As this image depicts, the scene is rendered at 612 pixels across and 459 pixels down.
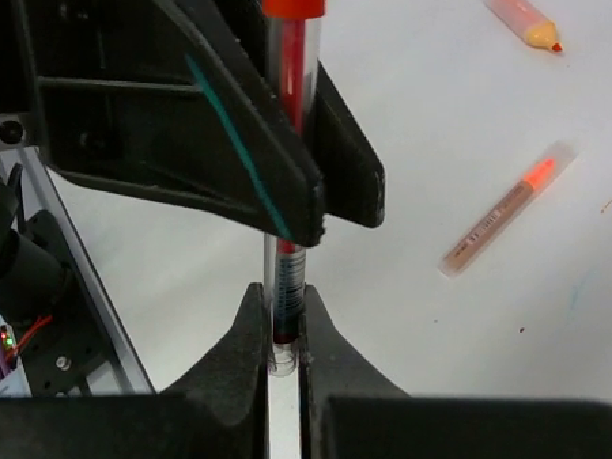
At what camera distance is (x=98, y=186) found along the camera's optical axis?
0.123 meters

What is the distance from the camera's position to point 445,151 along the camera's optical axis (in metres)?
0.394

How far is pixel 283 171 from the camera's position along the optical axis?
0.089 meters

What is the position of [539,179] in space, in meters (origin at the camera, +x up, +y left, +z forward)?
(0.033, -0.154, 0.355)

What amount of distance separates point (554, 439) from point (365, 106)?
1.411 ft

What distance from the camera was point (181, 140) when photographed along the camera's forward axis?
0.352ft

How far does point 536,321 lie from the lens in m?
0.308

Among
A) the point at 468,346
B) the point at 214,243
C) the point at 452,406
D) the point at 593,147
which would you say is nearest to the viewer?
the point at 452,406

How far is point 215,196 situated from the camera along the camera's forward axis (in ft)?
0.339

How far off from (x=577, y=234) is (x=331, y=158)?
27.6cm

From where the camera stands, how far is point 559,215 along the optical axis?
337 mm

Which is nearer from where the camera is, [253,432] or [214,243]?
[253,432]

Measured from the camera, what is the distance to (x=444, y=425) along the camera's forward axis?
3.4 cm

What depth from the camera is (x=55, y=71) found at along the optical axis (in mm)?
119

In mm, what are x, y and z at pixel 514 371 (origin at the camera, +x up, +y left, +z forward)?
(-79, -116, 298)

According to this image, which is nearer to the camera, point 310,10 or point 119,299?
point 310,10

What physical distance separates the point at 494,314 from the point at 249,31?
0.847 feet

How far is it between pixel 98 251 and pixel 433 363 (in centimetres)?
30.7

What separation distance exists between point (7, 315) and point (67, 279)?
0.174 feet

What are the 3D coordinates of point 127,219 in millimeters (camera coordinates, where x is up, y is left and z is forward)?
(9, 162, 479)

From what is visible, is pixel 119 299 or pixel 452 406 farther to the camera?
pixel 119 299

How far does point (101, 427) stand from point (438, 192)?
36.2 cm

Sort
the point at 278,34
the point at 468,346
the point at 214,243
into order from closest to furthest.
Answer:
the point at 278,34 < the point at 468,346 < the point at 214,243
